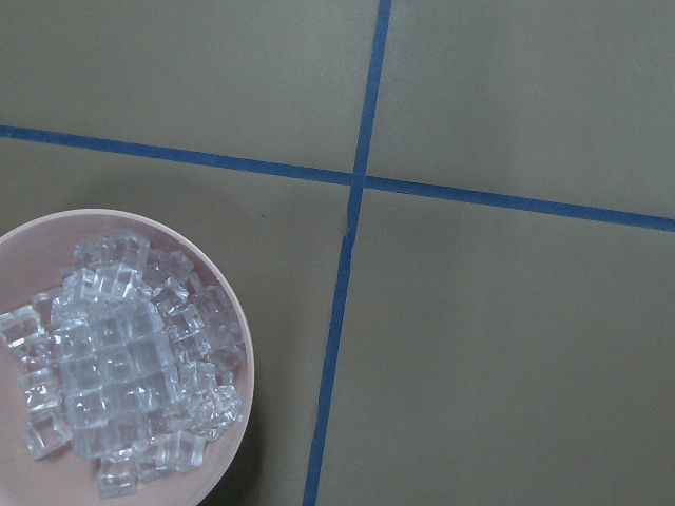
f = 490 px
[INFO] range to the point at (56, 62): 406mm
[INFO] the point at (589, 275) range from camera: 385mm
[INFO] distance camera to the point at (248, 18): 404mm
[INFO] the point at (599, 330) z-depth: 383mm
[INFO] depth reading for the point at (605, 156): 390mm
[INFO] the point at (292, 88) depth (from camera): 400mm
[INFO] the point at (411, 157) distance from lens: 394mm
